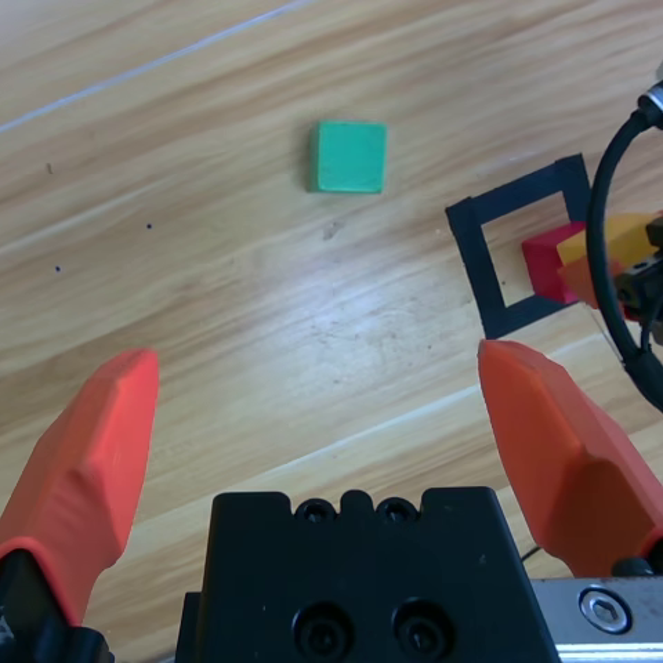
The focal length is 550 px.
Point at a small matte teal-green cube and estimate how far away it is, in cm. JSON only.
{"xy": [347, 148], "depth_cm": 31.7}
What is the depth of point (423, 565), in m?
0.068
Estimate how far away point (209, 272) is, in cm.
36.7
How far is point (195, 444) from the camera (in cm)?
39.3
